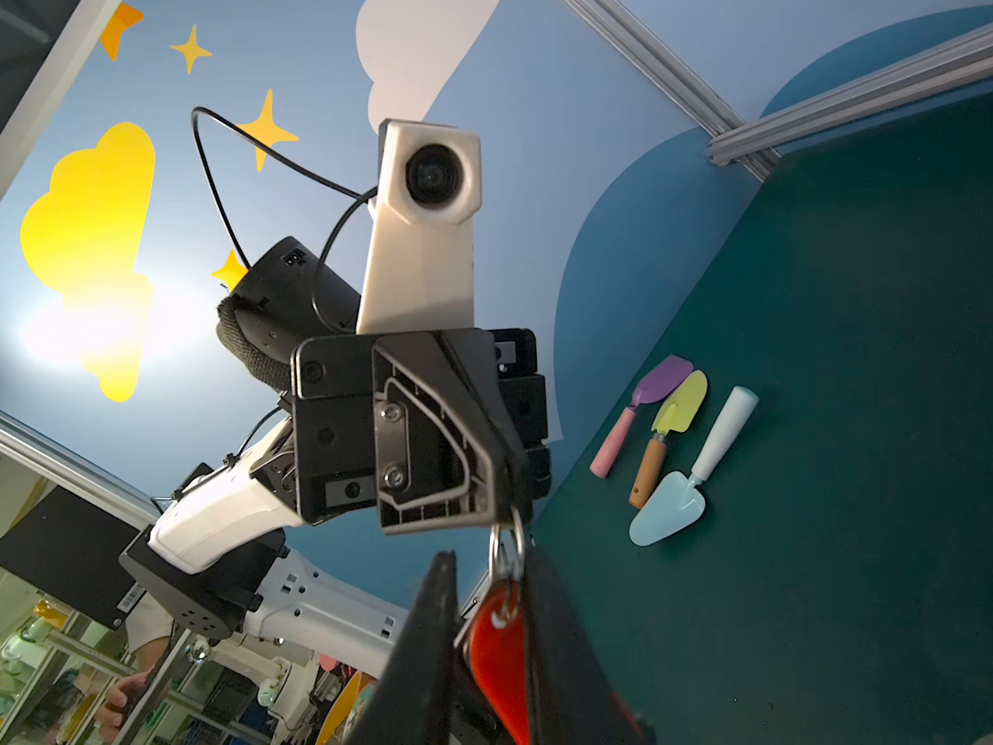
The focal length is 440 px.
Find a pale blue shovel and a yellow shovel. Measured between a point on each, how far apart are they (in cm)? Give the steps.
Pale blue shovel: pixel (668, 510), depth ≈ 49.0 cm
Yellow shovel: pixel (684, 402), depth ≈ 57.6 cm
Offset in the image plane ≈ 11.3 cm
Depth offset = 57.6 − 49.0 = 8.6 cm
Distance = √(offset in the image plane² + depth offset²) = √(11.3² + 8.6²) = 14.2 cm
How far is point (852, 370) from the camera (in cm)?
41.4
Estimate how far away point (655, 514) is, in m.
0.50
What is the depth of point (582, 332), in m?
0.77
